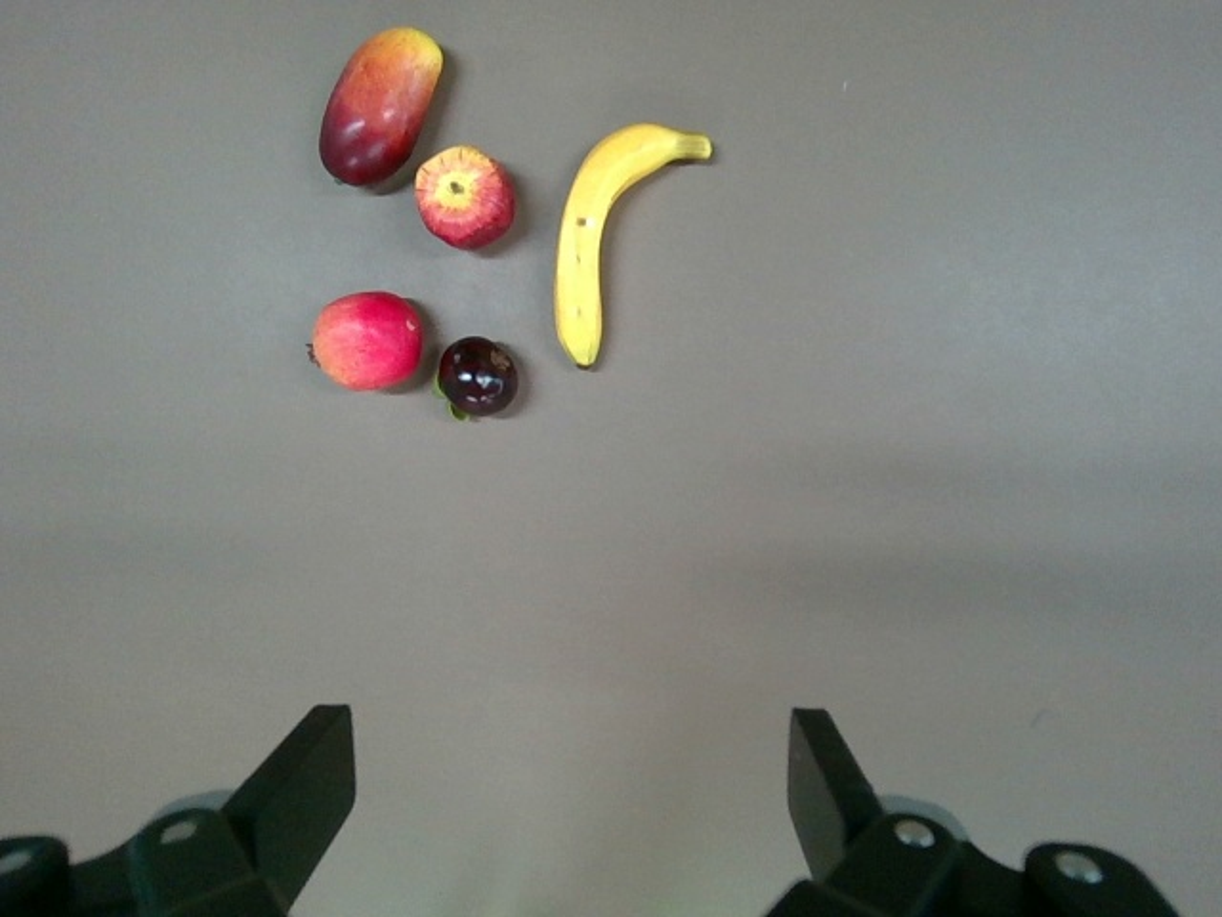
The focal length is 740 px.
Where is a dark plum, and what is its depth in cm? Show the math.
Position in the image: (478, 373)
Edges: (436, 377), (516, 377)
Span in pixels = 516 − 436 = 80 px
Actual span ≈ 6.0 cm
Distance from the camera = focal length × actual span / span in pixels = 740 × 6.0 / 80 = 55.5 cm
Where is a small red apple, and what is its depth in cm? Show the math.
Position in the image: (464, 190)
Edges: (450, 150), (481, 244)
Span in pixels = √((481 − 450)² + (244 − 150)²) = 99 px
Actual span ≈ 6.6 cm
Distance from the camera = focal length × actual span / span in pixels = 740 × 6.6 / 99 = 49.3 cm
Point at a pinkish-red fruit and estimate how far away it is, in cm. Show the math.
Position in the image: (367, 344)
Edges: (312, 340), (422, 340)
Span in pixels = 422 − 312 = 110 px
Actual span ≈ 7.9 cm
Distance from the camera = focal length × actual span / span in pixels = 740 × 7.9 / 110 = 53.1 cm
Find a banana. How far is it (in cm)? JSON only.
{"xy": [634, 151], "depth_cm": 53.4}
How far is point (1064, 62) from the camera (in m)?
0.538
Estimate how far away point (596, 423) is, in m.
0.597
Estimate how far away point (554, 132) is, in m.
0.568
